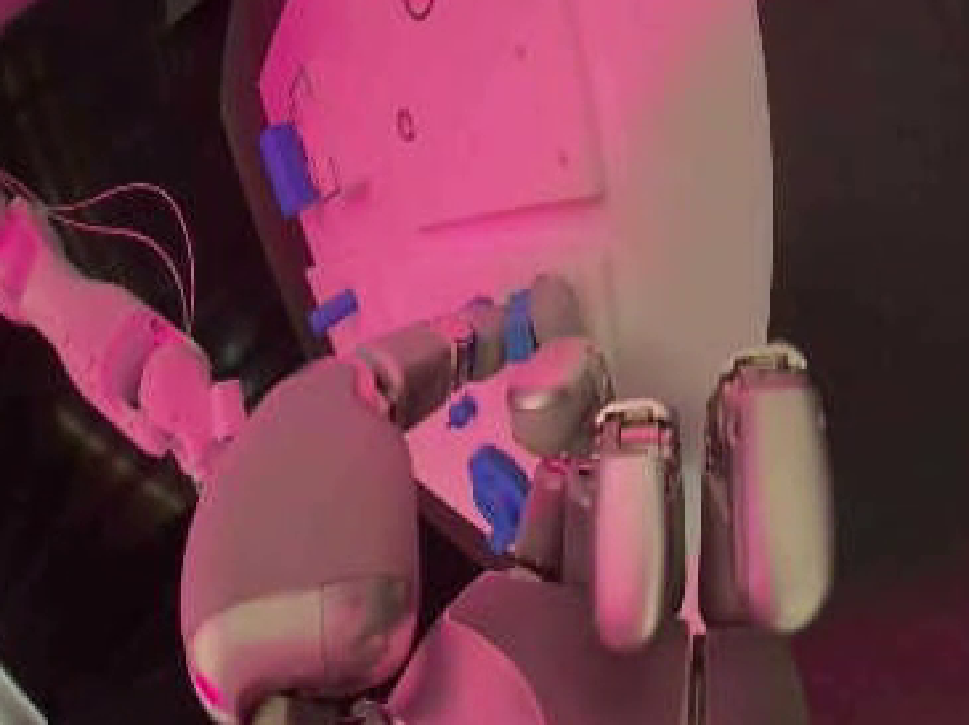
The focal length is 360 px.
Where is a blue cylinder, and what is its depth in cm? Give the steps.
Location: (288, 165)
Edges: (274, 126), (302, 212)
Size in the image = sqrt((302 - 274)^2 + (212 - 126)^2) = 90 px
Real size ≈ 6.4 cm
Depth = focal length * real size / size in the image = 360 * 6.4 / 90 = 25.6 cm
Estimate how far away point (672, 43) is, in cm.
7.4
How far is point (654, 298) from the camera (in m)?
0.112
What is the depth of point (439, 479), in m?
0.346
